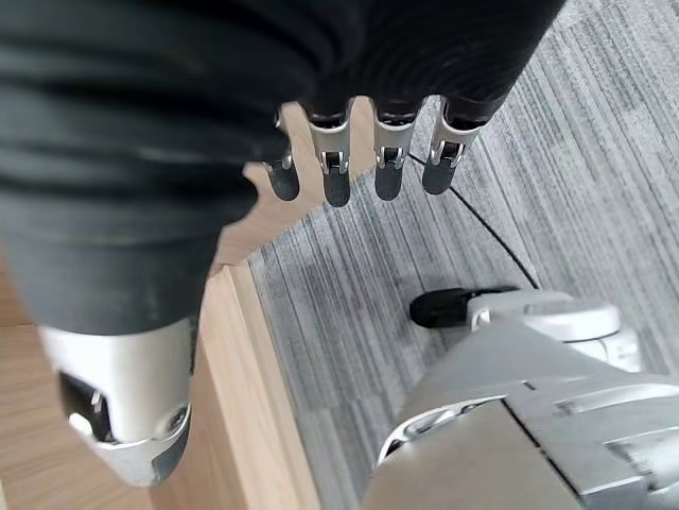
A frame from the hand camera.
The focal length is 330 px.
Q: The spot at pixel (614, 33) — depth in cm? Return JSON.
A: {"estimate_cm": 51.1}
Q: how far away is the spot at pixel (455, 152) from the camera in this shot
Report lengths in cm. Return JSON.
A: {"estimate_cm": 14.7}
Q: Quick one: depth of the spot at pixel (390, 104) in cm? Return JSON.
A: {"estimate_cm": 11.4}
